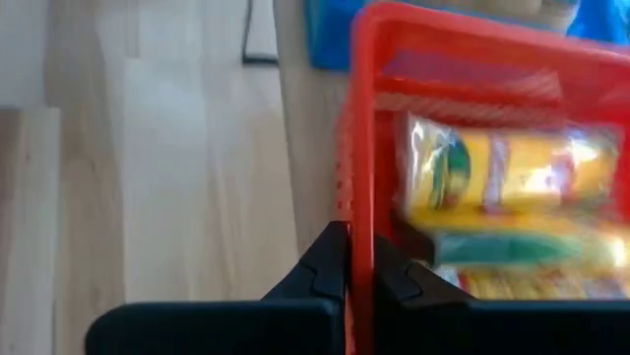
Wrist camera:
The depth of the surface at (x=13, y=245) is 22 cm.
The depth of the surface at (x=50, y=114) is 25 cm.
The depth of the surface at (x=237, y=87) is 30 cm.
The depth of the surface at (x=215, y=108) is 29 cm.
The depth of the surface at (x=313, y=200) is 15 cm.
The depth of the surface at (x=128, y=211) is 25 cm.
